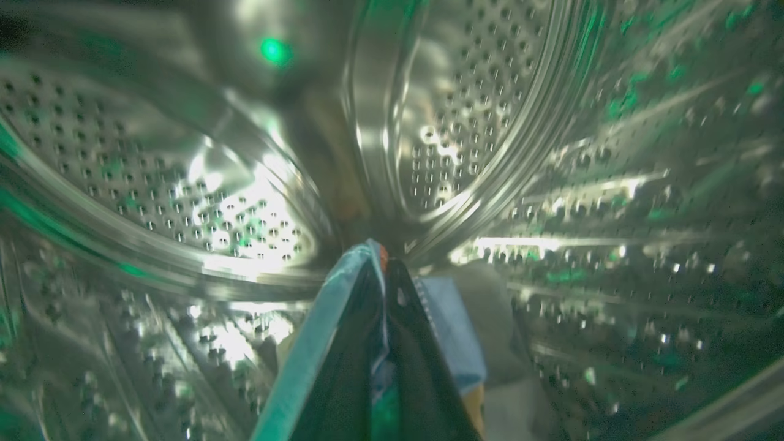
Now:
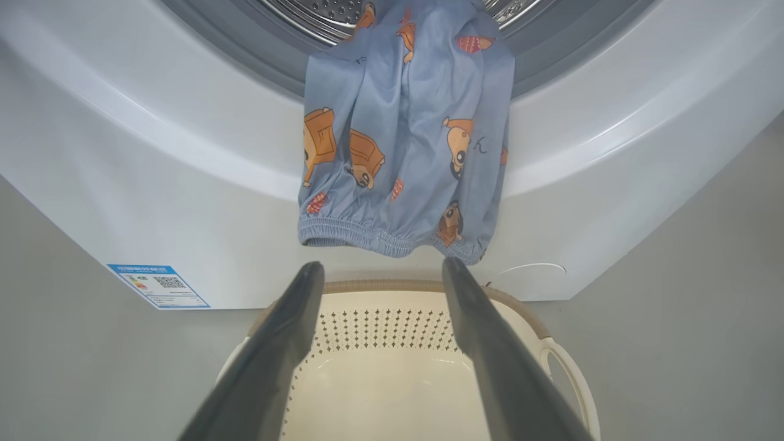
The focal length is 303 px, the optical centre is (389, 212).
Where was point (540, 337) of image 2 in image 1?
out of view
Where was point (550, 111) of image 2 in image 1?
out of view
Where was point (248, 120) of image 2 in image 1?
out of view
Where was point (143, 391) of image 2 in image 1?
out of view
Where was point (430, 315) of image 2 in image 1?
out of view
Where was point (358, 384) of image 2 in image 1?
out of view
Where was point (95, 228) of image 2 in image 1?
out of view
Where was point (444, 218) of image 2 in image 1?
out of view
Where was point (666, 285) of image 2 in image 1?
out of view
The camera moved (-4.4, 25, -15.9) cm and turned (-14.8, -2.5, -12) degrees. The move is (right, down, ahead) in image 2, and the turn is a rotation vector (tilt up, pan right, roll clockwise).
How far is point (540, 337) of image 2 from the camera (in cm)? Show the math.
Same point in image 1: out of view, so can't triangulate
Depth ≈ 28.4 cm
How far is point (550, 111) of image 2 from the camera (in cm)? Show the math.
Same point in image 1: out of view, so can't triangulate
Depth ≈ 21.5 cm
